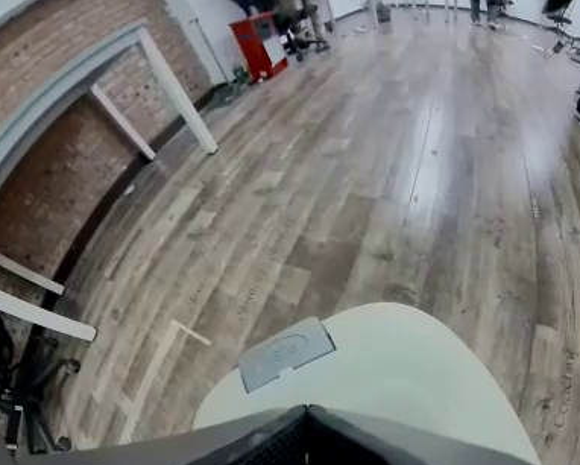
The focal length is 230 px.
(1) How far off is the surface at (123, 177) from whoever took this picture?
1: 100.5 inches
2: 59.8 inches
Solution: 2
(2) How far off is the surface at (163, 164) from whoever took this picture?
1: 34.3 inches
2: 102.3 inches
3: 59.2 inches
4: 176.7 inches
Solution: 3
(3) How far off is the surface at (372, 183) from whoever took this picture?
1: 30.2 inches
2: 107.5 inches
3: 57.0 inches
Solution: 1
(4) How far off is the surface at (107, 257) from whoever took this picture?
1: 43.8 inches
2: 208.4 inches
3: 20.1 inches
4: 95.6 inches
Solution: 1
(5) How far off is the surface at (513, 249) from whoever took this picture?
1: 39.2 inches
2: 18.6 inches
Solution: 2
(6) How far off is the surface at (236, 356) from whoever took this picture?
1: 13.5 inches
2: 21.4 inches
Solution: 2
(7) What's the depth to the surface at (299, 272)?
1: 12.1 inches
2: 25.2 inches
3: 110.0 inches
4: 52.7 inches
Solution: 2
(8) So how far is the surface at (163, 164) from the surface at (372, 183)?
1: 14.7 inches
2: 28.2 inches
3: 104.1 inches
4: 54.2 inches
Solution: 4
